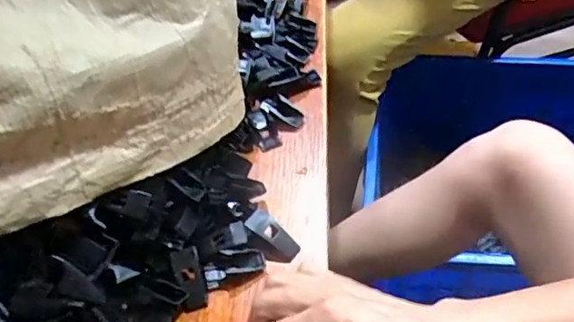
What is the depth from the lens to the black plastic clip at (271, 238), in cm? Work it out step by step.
Edges: (247, 217), (290, 261)
Real span parallel to the image plane: about 4.4 cm
Span in the image = sqrt((290 - 247)^2 + (261 - 217)^2) = 62 px
Focal length: about 530 px
Distance from the camera = focal length * real span / span in the image = 530 * 4.4 / 62 = 37.6 cm
